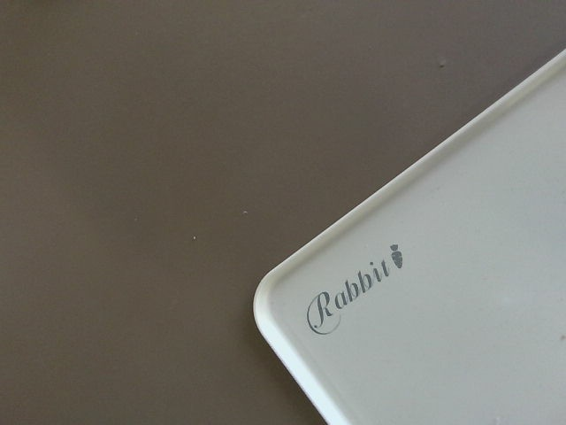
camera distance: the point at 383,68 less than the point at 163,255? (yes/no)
Yes
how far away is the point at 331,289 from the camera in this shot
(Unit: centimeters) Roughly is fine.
About 30 cm
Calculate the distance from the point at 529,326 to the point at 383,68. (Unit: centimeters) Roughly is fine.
About 20 cm
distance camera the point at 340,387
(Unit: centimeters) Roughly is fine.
About 30 cm
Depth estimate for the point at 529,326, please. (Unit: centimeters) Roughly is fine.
About 27 cm
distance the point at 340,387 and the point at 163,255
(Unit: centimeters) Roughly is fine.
About 17 cm
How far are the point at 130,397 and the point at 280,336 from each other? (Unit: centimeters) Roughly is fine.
About 15 cm
